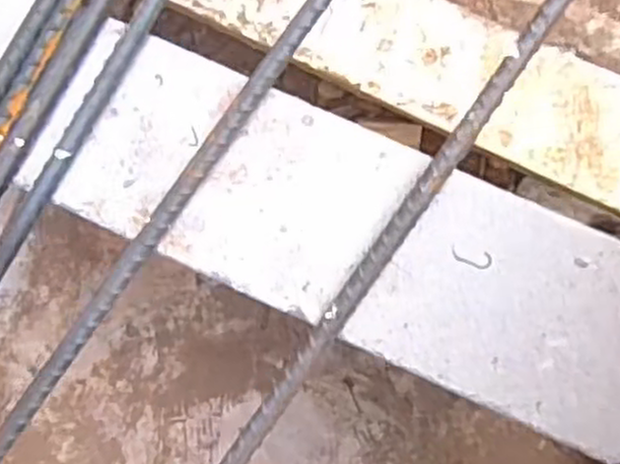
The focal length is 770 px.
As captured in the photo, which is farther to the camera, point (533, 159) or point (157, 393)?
point (157, 393)

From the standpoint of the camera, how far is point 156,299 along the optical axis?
22.85 inches

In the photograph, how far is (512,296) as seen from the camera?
1.276 feet

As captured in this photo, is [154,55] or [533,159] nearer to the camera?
[154,55]

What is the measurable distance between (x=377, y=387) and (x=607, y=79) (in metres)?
0.26

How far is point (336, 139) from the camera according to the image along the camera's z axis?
38.5cm

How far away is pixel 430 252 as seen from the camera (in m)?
0.39

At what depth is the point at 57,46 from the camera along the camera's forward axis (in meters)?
0.36

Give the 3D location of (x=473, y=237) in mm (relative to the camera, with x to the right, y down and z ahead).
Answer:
(77, 2, 389)

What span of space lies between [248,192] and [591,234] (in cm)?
16.4

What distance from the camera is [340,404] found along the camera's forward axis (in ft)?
1.92

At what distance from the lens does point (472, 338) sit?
0.39m

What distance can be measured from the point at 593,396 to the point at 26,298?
0.40m

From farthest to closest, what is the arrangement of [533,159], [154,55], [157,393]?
1. [157,393]
2. [533,159]
3. [154,55]

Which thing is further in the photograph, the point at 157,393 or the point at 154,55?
the point at 157,393

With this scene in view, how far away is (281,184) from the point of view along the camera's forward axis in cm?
38.4

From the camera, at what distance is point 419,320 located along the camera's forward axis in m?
0.39

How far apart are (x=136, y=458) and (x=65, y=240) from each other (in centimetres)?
17.3

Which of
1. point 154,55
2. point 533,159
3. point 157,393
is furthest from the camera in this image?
point 157,393

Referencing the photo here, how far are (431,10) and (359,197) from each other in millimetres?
194

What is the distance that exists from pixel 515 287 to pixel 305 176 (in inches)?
4.44

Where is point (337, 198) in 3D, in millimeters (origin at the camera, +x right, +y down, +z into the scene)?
(12, -17, 386)

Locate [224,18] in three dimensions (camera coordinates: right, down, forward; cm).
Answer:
(-6.0, -14.9, 52.1)
